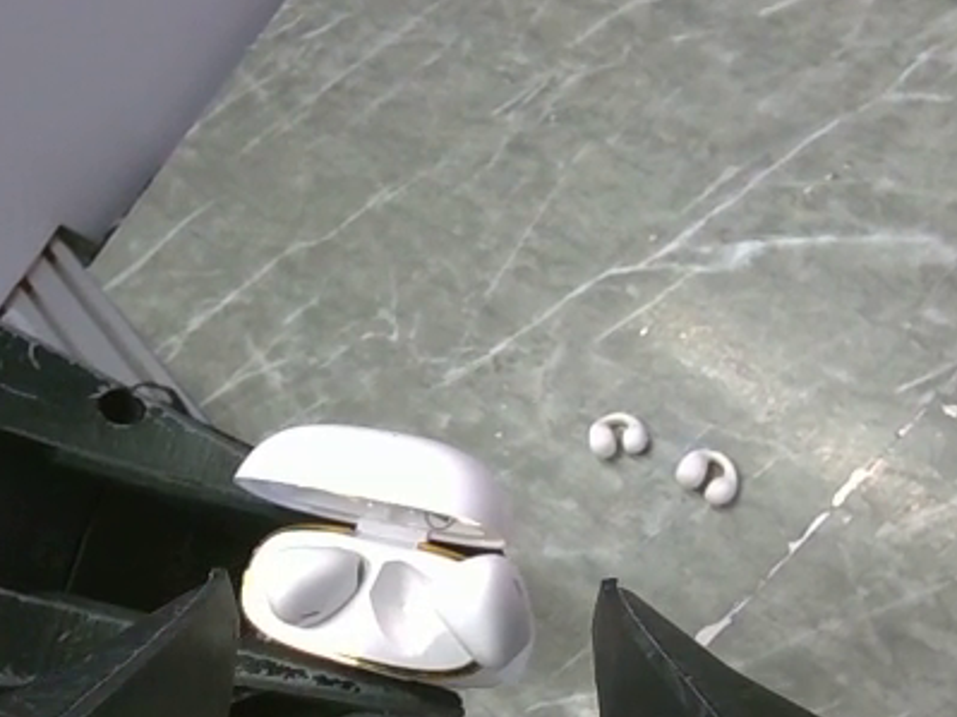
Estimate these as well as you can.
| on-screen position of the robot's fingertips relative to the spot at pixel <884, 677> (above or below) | above |
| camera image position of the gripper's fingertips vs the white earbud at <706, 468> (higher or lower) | lower |
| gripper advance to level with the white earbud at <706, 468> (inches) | 8.0 |
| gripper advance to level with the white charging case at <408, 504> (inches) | 0.6 |
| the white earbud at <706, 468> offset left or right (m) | 0.123 to the right |
